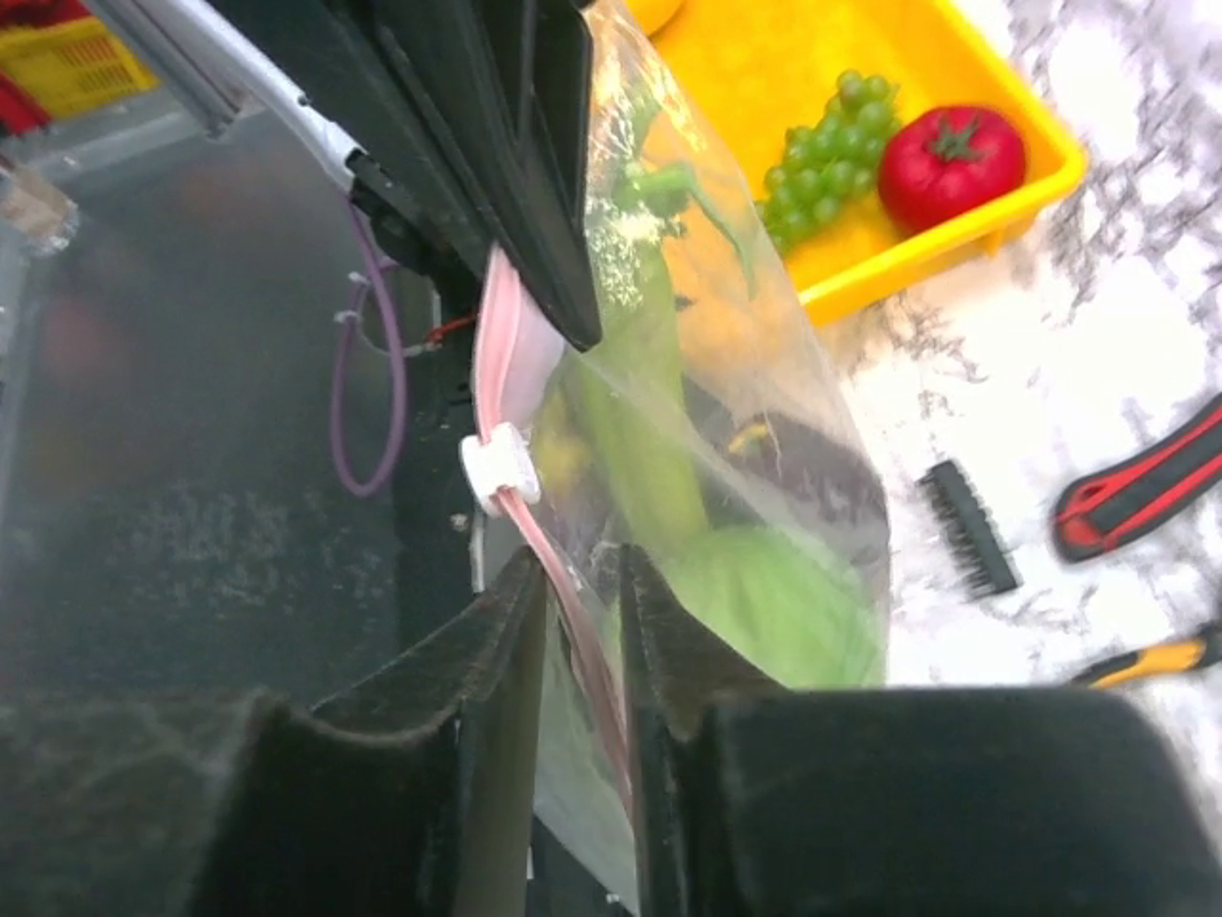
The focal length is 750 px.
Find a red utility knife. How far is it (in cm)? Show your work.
Position in the image: (1110, 507)
Opposite edges: (1130, 459), (1168, 521)
Size in pixels = √((1168 − 1130)² + (521 − 459)²) = 73 px
Real size ≈ 3.6 cm
Depth = focal length × real size / size in pixels = 750 × 3.6 / 73 = 37.0 cm
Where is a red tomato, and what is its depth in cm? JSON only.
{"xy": [961, 157], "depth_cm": 41.7}
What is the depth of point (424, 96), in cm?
13.3
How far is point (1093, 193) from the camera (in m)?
0.46
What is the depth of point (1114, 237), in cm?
44.8
